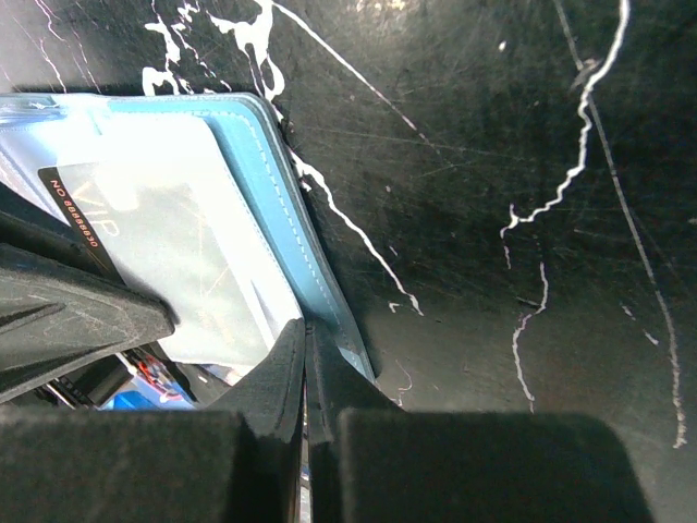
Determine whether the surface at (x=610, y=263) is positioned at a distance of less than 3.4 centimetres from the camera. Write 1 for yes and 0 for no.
0

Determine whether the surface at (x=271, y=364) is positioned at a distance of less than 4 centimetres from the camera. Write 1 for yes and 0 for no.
0

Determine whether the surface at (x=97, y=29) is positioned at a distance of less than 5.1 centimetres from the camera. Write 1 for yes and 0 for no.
0

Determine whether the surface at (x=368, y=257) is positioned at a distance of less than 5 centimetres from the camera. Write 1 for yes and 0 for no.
0

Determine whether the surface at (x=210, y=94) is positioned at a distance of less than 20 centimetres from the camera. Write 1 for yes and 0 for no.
1

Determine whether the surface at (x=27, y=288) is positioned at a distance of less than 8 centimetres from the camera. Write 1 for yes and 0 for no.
0

